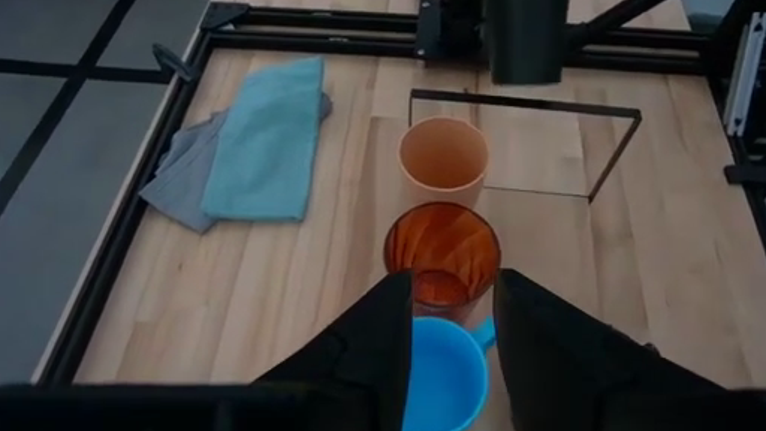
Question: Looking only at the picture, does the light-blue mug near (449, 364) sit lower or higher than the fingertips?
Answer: lower

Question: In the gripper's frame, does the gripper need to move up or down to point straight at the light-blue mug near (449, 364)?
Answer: down

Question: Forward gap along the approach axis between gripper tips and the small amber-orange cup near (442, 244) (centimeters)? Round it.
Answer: approx. 29 centimeters

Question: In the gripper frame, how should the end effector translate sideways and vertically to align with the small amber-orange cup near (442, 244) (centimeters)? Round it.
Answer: right: 1 centimeter, down: 11 centimeters

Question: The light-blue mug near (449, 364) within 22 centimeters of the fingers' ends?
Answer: no

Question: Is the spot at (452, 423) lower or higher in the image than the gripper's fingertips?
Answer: lower

